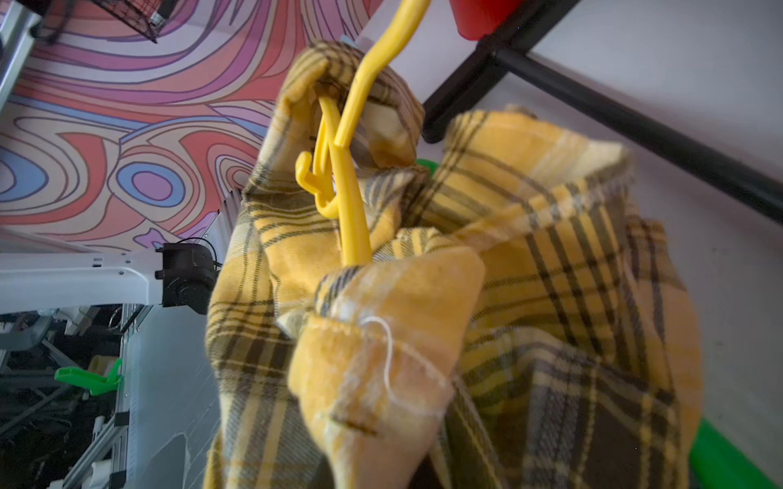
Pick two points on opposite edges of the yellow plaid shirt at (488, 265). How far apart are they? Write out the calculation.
True size: about 21.6 cm
Edge pixels: (224, 265), (672, 266)
Apparent size = sqrt((672 - 224)^2 + (266 - 265)^2) = 448 px
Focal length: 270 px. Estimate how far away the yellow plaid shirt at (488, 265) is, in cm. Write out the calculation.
Depth = focal length * true size / apparent size = 270 * 21.6 / 448 = 13.0 cm
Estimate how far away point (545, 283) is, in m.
0.118
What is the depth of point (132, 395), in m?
0.675
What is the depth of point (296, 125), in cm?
14.9
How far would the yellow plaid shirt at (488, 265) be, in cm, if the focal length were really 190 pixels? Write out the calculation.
Depth = focal length * true size / apparent size = 190 * 21.6 / 448 = 9.2 cm
